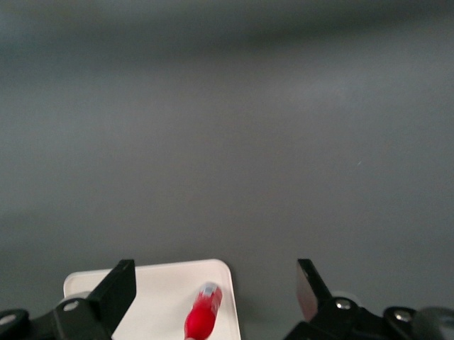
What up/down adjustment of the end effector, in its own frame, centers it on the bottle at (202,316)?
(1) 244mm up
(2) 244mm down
2
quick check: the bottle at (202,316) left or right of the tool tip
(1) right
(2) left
2
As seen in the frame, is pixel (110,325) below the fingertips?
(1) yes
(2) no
1
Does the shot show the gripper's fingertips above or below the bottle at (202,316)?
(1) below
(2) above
2
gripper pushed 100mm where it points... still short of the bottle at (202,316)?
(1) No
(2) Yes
2
